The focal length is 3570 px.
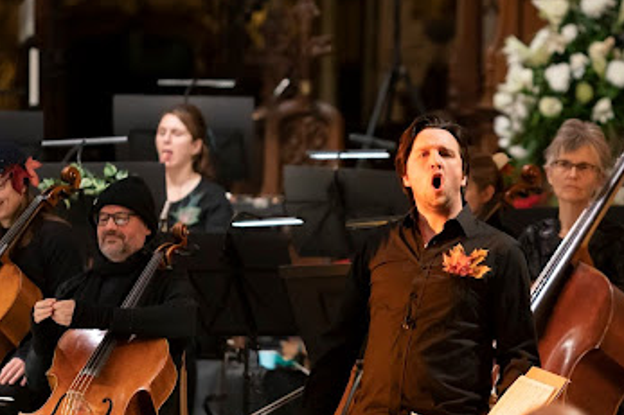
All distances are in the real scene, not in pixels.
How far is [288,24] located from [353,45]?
21.2ft

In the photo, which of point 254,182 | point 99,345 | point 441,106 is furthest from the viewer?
point 441,106

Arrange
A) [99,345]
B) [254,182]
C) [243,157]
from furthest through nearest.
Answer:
[254,182], [243,157], [99,345]

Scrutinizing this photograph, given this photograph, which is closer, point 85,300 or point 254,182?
point 85,300

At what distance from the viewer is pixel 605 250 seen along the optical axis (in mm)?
11162

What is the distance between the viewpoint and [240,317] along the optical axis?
12942 millimetres

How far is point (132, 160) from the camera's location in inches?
624

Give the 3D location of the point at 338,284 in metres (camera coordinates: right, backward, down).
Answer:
(0.09, -11.63, 0.25)

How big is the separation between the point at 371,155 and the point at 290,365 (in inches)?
91.3

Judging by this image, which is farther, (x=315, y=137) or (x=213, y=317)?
(x=315, y=137)

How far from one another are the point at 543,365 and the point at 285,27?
13452 mm

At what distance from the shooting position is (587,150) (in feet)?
36.6

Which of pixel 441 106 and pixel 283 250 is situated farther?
pixel 441 106

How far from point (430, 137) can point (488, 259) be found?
1.13 feet

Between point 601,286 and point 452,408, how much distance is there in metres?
1.42

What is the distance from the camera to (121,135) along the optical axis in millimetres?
16701

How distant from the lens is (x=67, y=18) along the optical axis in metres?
28.7

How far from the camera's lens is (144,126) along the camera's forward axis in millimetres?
16647

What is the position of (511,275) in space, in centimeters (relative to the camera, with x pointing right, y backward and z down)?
(50, -900, 17)

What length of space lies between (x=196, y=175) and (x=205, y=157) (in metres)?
0.12

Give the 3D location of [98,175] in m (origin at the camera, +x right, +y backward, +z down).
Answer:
(-0.85, -14.14, -0.13)

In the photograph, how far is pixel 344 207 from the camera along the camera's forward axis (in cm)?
1417

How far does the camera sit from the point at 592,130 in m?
11.4
